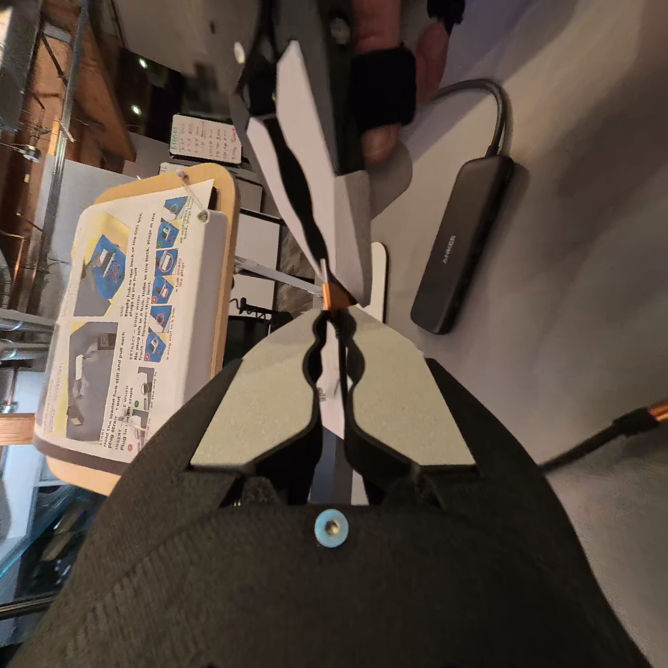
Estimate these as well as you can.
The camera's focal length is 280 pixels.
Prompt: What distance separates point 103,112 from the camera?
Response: 4938mm.

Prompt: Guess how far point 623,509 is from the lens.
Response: 115mm.

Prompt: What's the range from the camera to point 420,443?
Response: 67mm.

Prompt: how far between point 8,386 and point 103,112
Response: 4988mm.

